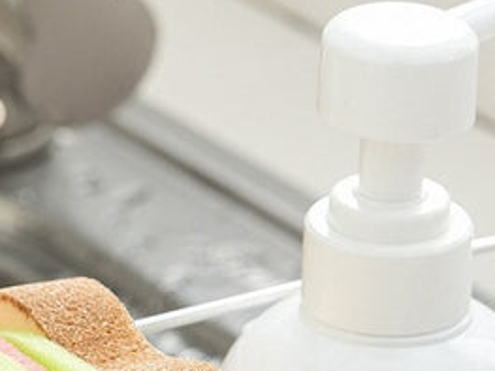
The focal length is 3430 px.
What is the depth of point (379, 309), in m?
0.711
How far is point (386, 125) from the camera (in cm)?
69.8
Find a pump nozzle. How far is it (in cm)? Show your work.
Location: (390, 196)
Edge pixels: (371, 332), (424, 4)
Span in the image = √((424 − 371)² + (332 − 4)²) = 332 px
True span ≈ 6.9 cm
Distance = focal length × true span / span in the image = 3430 × 6.9 / 332 = 71.3 cm
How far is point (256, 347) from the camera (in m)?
0.729
